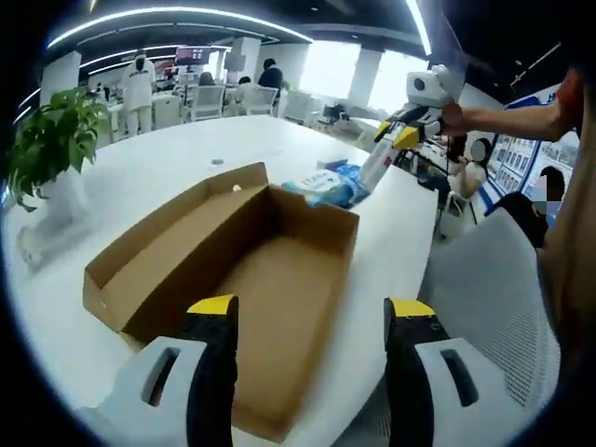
* **proximity winner pixel (461, 112) vs pixel (215, 116):** pixel (461, 112)
* **deeper of pixel (361, 155) and pixel (211, 304):** pixel (361, 155)
* **estimated depth of pixel (173, 314) (cm):** 15.7
* **deeper of pixel (399, 271) and pixel (358, 105):** pixel (358, 105)
* **real distance pixel (215, 116) to pixel (461, 112) (cm):** 307.8
* **straight-line distance pixel (361, 155) to pixel (173, 314) (cm):** 90.8
